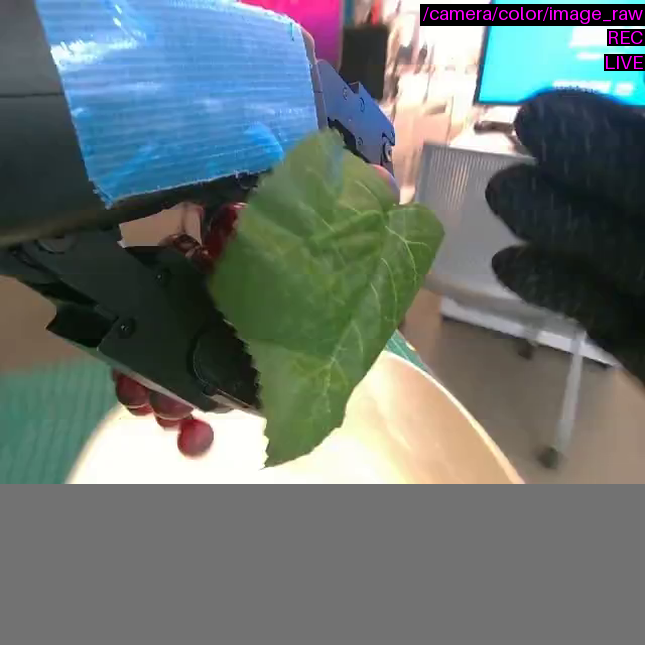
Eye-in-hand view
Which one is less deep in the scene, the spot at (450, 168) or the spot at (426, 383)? Pretty sure it's the spot at (426, 383).
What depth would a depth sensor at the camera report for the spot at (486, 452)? That's 24.6 cm.
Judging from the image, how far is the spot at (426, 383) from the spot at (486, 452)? About 5.8 cm.
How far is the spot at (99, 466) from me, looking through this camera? Estimated at 21.6 cm.
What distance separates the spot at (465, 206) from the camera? It's about 96.3 cm away.
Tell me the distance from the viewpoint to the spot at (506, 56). I'd say 105.8 cm.
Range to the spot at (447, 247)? It's 104.5 cm away.
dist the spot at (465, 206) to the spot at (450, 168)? The distance is about 10.2 cm.
